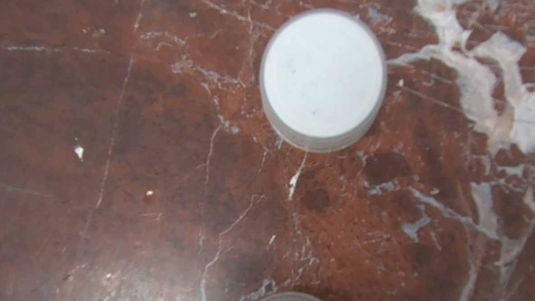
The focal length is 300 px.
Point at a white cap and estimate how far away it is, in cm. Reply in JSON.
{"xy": [324, 61], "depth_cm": 9.6}
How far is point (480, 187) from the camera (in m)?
0.100
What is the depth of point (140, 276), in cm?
10.2
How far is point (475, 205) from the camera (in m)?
0.100
